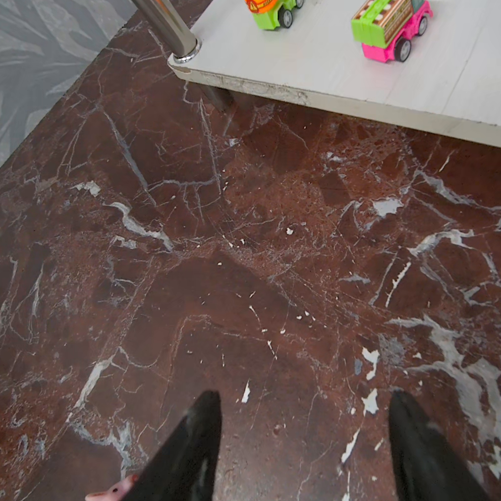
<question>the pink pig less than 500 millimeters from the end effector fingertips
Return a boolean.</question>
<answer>True</answer>
